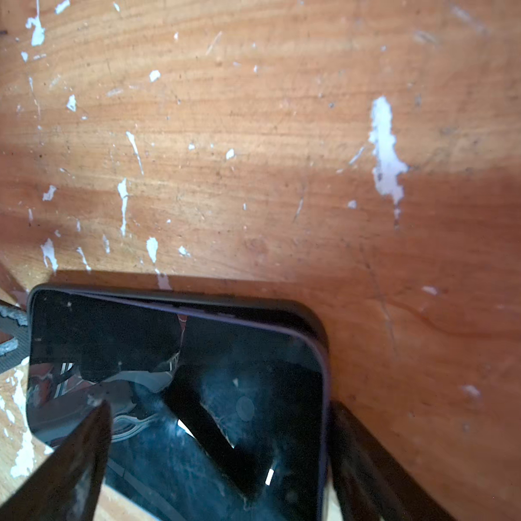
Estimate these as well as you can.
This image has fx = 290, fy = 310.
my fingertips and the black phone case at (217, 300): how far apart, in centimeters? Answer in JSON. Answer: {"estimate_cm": 3.7}
